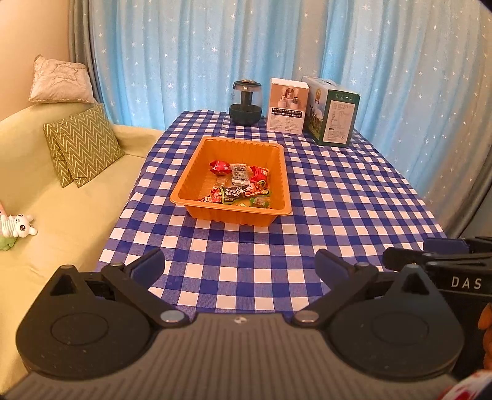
To retreat from the green box at 334,115, should a gripper at the image's centre head right or left in the picture?
Answer:
Left.
Pushing the green box at 334,115 from its left side in the image, would it travel toward the edge or the middle of the photo?
Answer:
The edge.
Suppose one were moved onto the camera's line of sight to the other, both keeping their distances. Which of the dark jar or the snacks would be blocked?
Answer:
The dark jar.
